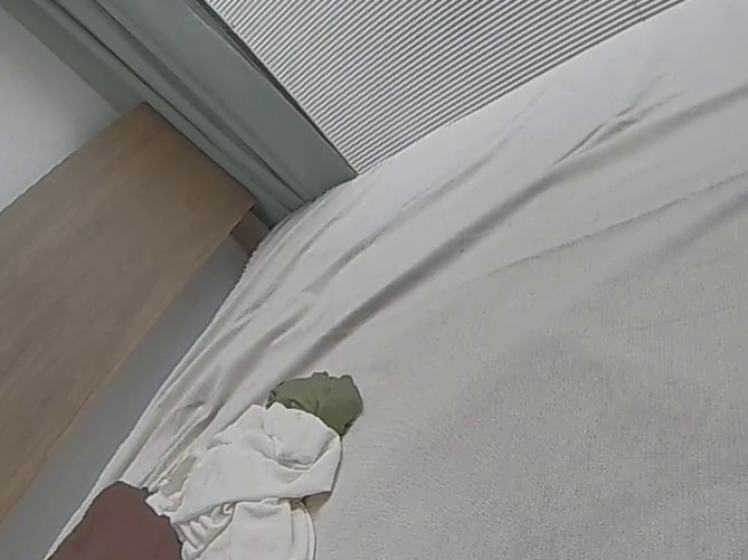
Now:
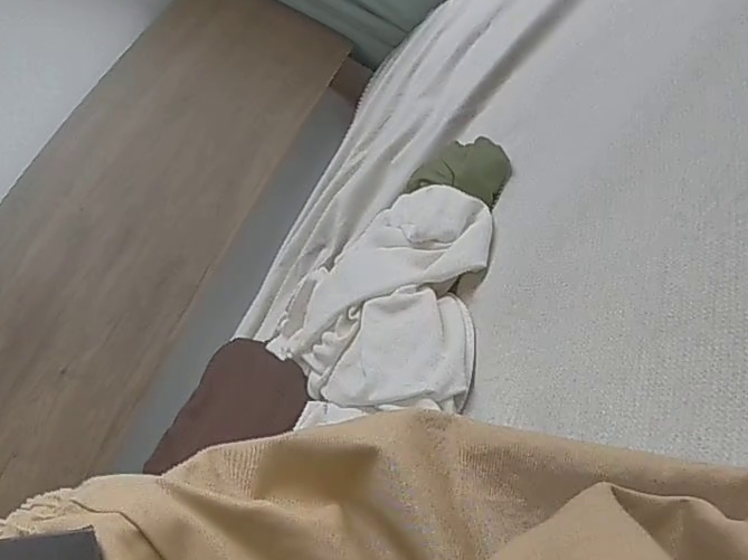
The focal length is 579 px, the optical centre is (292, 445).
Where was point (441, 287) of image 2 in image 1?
[295, 501]
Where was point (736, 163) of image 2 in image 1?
[502, 476]
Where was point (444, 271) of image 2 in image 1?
[300, 489]
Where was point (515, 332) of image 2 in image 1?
[343, 553]
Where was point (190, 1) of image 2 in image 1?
[120, 132]
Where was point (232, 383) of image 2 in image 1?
[114, 528]
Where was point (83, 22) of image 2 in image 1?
[20, 128]
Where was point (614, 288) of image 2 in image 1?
[410, 543]
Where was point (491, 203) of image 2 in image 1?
[342, 433]
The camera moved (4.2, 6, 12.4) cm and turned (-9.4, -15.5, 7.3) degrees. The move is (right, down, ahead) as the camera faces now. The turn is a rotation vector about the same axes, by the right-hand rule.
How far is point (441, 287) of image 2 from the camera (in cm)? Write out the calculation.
Same point in image 1: (295, 501)
Lens distortion: small
Corrected for the turn = (295, 501) rotated by (9.4, 15.5, -7.3) degrees = (457, 395)
Parallax in y = 395 − 287 = 108 px
Pixels from centre = 395 − 445 = -50 px
Depth = (focal length × move down − pixels from centre × move ahead) / parallax = (579 × 6 − (-50) × 12.4) / 108 = (3474 − (-620)) / 108 = 4094 / 108 = 37.9 cm
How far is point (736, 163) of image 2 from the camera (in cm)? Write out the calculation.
Same point in image 1: (502, 476)
Lens distortion: too large to triangulate
Depth by eye ≈ 19.5 cm
